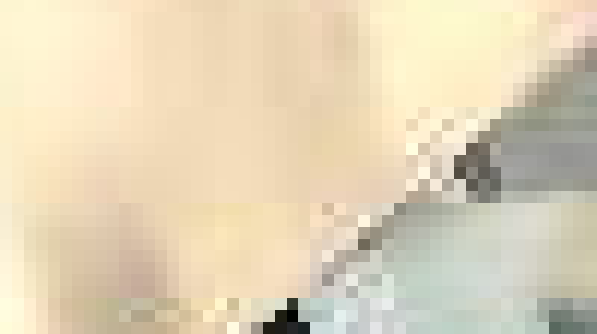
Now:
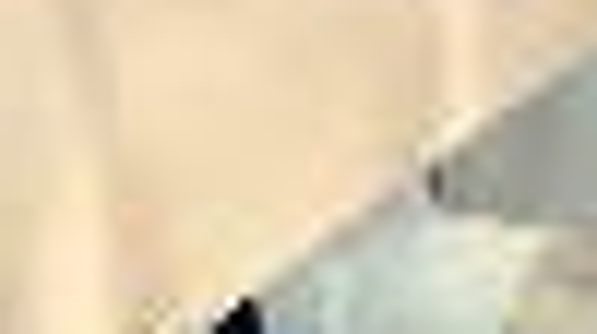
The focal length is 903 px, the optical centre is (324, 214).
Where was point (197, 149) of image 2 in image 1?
[208, 156]
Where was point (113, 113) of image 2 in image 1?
[120, 129]
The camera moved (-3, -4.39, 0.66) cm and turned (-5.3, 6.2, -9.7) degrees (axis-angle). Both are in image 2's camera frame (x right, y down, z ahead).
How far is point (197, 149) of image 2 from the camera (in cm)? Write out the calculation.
In image 1: (208, 156)
Lens distortion: small
With the camera's turn undone = (208, 156) rotated by (5.3, -6.2, 9.7) degrees = (124, 42)
Parallax in y = 42 - 149 = -107 px
Pixels from centre = 42 - 214 = -172 px
Depth = (focal length * move down - pixels from centre * move ahead) / parallax = (903 * (-4.39) - (-172) * 0.66) / (-107) = (-3964.17 - (-113.52)) / (-107) = -3850.65 / (-107) = 36.0 cm
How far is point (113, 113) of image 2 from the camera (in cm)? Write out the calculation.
In image 1: (120, 129)
Lens distortion: small
With the camera's turn undone = (120, 129) rotated by (5.3, -6.2, 9.7) degrees = (36, -3)
Parallax in y = -3 - 113 = -116 px
Pixels from centre = -3 - 214 = -217 px
Depth = (focal length * move down - pixels from centre * move ahead) / parallax = (903 * (-4.39) - (-217) * 0.66) / (-116) = (-3964.17 - (-143.22)) / (-116) = -3820.95 / (-116) = 32.9 cm
